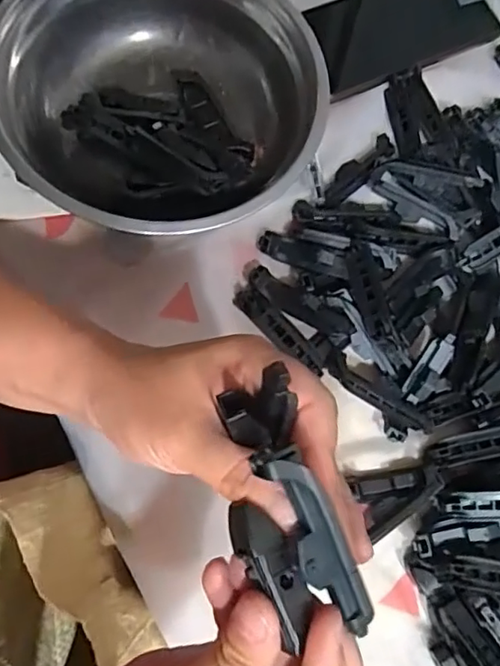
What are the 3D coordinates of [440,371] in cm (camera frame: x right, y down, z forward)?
(12.3, 2.5, 36.1)

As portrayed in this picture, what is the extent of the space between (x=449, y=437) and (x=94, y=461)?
0.736 ft

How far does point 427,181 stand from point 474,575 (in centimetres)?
25.9

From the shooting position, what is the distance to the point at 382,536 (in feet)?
1.132

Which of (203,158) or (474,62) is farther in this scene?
(474,62)

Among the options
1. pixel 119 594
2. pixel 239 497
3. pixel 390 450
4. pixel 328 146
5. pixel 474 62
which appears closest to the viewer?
pixel 239 497

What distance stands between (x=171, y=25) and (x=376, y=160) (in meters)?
0.174

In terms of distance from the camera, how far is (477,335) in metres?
0.364

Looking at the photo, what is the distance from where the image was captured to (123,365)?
0.768 feet

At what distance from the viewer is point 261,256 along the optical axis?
0.398m

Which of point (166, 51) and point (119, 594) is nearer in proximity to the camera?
point (119, 594)

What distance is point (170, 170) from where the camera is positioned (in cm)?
37.3

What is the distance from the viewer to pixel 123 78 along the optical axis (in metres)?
0.412

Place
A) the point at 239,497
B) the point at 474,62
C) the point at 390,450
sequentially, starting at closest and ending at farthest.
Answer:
the point at 239,497, the point at 390,450, the point at 474,62

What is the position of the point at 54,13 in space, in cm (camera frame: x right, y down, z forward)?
(-12.7, -20.8, 38.1)

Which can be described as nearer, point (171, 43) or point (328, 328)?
point (328, 328)

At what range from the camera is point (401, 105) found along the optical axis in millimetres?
425

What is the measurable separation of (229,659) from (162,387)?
0.320ft

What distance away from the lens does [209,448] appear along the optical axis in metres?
0.204

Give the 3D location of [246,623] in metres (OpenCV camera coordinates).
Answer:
(-0.001, 0.098, 0.188)

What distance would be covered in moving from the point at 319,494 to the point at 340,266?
0.745ft

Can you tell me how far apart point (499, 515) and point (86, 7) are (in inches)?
16.61

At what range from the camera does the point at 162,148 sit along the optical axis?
367 mm
